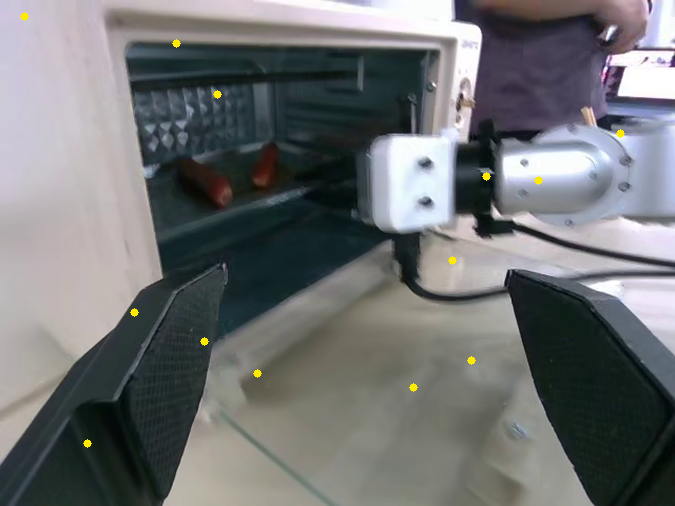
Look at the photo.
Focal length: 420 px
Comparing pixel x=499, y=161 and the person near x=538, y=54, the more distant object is the person near x=538, y=54.
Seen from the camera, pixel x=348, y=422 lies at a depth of 23.7 centimetres.
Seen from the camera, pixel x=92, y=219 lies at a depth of 16.6 centimetres.
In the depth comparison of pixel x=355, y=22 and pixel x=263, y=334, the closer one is pixel x=355, y=22.
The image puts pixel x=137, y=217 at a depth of 16.1 centimetres.
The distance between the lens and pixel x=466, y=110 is 35.3 centimetres.
